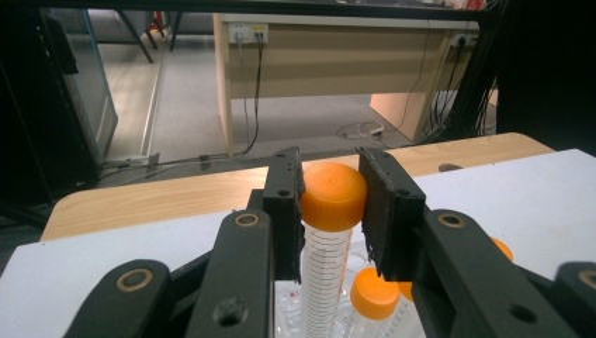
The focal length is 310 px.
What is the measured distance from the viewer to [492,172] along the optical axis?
0.45 metres

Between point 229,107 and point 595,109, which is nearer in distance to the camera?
point 595,109

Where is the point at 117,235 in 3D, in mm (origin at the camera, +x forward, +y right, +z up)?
(303, -180, -67)

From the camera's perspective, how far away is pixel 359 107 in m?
2.38

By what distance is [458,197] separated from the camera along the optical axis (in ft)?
1.29

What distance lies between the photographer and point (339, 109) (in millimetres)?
2315

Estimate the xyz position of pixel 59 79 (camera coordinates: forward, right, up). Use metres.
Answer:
(1.027, -0.807, 0.304)

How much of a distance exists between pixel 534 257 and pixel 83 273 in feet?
1.45

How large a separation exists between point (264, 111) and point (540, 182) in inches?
74.53

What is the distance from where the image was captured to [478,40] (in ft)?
4.29

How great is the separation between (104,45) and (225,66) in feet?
9.05

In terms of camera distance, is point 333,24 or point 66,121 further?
point 333,24

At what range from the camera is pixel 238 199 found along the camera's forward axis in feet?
1.27

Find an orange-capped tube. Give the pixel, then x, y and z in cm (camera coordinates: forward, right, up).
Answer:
(328,233), at (10.2, 1.0, -2.1)

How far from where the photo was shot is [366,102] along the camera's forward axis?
2.48 m

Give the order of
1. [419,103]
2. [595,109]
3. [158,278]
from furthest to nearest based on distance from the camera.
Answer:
[419,103], [595,109], [158,278]

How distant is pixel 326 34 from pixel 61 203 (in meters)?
1.31

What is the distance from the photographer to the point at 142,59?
2.99m
